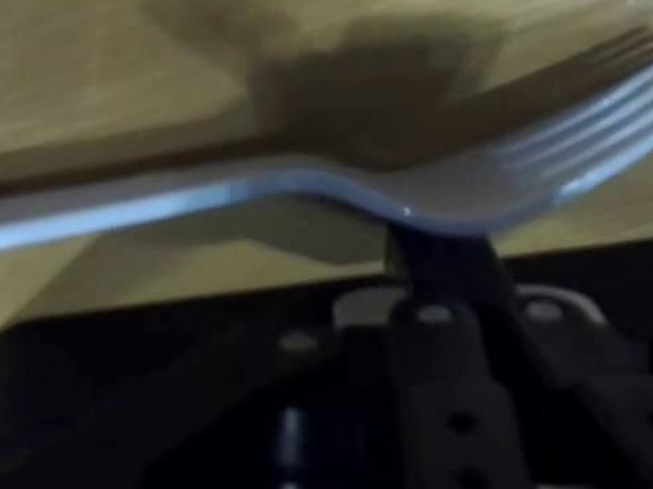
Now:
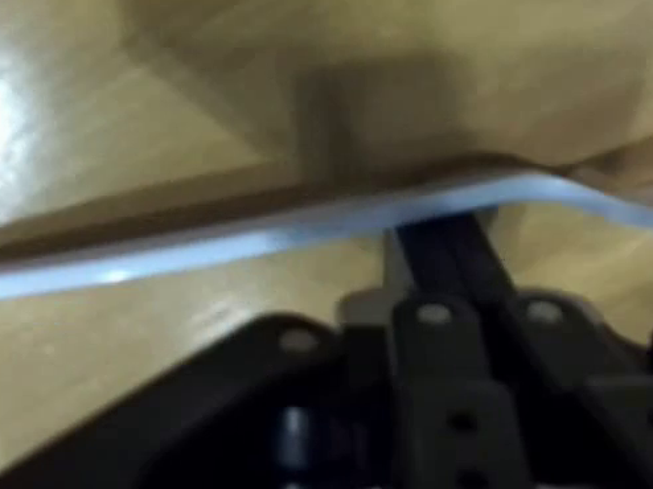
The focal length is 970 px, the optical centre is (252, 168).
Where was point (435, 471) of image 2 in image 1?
on the gripper
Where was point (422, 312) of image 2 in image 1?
on the gripper
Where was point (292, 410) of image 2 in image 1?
on the gripper
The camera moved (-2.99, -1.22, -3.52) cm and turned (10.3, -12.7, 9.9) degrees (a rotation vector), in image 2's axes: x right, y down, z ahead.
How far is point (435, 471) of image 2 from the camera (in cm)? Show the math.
Same point in image 1: it moves with the camera, so can't triangulate
Depth by eye ~ 9.0 cm
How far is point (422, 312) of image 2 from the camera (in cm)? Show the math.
Same point in image 1: it moves with the camera, so can't triangulate
Depth by eye ~ 12.7 cm
